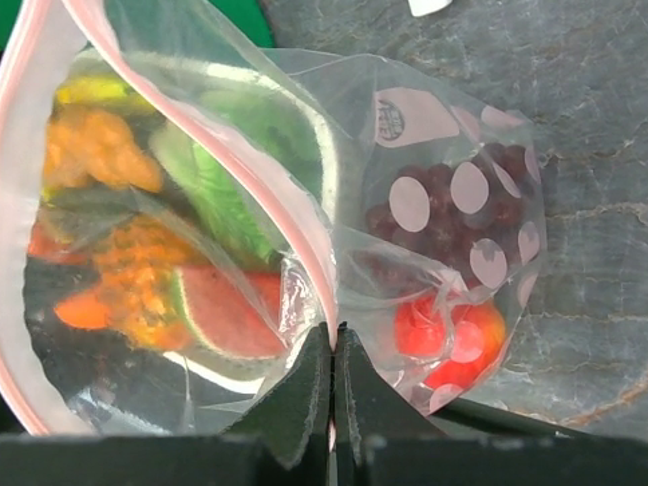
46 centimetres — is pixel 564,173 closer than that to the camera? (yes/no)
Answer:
Yes
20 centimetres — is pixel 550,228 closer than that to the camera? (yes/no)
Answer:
No
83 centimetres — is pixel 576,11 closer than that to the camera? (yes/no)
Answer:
Yes
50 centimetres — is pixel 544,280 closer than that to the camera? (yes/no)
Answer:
Yes
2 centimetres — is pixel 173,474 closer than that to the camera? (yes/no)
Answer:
No
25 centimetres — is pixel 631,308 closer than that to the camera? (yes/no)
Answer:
No
